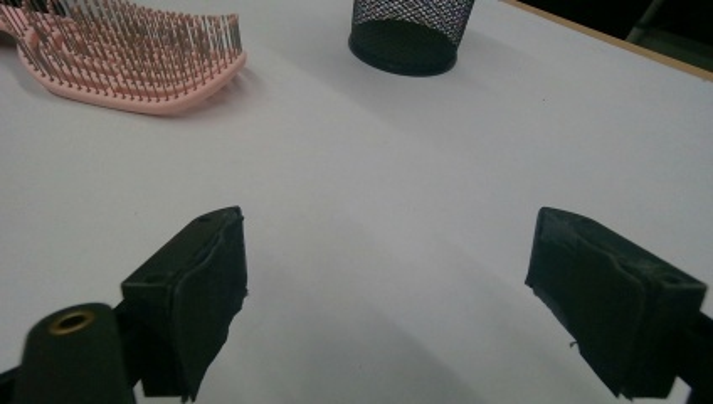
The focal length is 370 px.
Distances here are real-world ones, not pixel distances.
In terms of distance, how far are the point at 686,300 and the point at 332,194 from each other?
12.9 cm

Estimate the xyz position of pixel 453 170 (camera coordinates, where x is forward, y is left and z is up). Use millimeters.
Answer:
(190, -51, 16)

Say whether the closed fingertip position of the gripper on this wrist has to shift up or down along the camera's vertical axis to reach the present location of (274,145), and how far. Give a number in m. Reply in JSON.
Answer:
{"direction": "up", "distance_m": 0.035}

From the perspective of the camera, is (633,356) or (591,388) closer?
(633,356)

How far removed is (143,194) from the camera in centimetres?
15.7

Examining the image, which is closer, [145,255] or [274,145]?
[145,255]

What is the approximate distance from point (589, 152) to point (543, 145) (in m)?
0.027

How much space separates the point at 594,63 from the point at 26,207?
1.284 feet

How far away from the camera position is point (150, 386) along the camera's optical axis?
0.065 meters

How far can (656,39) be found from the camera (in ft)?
4.272

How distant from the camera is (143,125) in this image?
189 mm

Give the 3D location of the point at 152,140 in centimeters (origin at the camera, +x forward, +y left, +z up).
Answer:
(18.2, 10.2, 3.1)

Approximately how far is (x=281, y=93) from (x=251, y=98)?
0.019 metres

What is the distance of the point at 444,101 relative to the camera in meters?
0.237

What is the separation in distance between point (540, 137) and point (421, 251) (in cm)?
12.3

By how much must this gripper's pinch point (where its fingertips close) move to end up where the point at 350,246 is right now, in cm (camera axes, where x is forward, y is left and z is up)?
(3.8, 1.1, -1.2)

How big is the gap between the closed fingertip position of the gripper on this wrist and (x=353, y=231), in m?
0.045

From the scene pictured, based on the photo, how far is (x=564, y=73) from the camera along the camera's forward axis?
287 millimetres

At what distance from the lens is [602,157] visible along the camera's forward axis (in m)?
0.213

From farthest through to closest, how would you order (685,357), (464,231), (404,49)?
(404,49), (464,231), (685,357)

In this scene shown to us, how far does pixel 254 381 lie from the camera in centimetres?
11.3

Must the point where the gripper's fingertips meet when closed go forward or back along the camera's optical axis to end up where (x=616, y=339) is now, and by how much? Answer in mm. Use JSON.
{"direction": "back", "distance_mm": 43}

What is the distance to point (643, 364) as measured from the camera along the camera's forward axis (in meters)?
0.066

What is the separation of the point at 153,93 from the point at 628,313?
21.4 centimetres

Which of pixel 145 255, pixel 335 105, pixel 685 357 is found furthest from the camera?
pixel 335 105

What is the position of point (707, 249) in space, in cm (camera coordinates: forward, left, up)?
(17.1, -16.5, -2.3)
